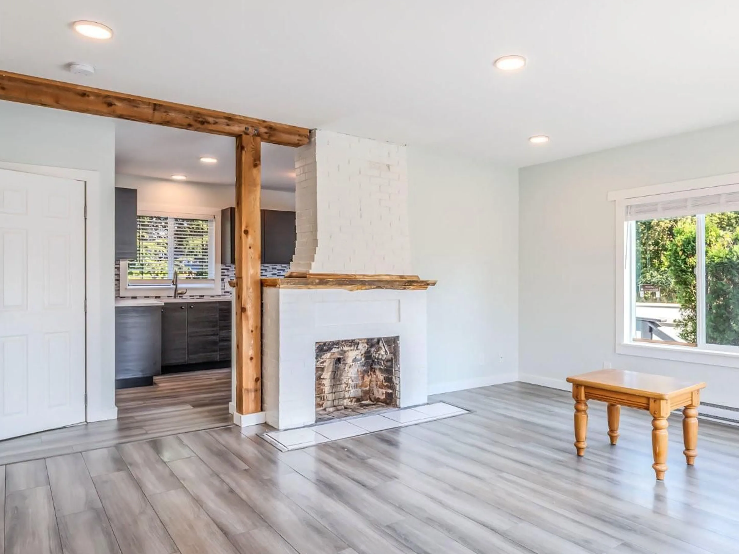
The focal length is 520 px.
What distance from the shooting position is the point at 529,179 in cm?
617

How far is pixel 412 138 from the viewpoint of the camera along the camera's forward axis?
4.96 metres

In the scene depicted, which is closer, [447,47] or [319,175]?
[447,47]

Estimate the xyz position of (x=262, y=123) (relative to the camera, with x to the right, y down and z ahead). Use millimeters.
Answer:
(-897, -1289, 4457)

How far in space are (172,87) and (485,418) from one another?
3.59 meters

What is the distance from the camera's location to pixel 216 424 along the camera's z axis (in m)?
4.42

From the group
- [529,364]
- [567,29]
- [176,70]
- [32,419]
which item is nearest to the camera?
[567,29]

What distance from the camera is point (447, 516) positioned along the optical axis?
2.68m

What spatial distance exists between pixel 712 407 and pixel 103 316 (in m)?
5.26

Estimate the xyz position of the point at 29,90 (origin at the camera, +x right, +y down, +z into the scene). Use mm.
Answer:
(-2225, -1225, 3501)

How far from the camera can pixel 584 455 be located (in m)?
3.57

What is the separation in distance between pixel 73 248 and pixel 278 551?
3179 millimetres

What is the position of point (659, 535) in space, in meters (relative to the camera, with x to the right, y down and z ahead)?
(1.37, 1.22, 2.44)

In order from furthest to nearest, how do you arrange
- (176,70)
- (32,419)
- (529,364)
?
(529,364), (32,419), (176,70)

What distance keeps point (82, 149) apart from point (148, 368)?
2.69 metres

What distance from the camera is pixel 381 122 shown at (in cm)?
448

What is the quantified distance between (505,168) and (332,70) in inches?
133

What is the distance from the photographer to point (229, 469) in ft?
11.0

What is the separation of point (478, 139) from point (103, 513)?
4.17 meters

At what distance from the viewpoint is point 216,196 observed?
24.9 feet

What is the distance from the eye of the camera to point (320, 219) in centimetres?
468

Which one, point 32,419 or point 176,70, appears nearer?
point 176,70

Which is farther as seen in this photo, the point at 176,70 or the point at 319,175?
the point at 319,175
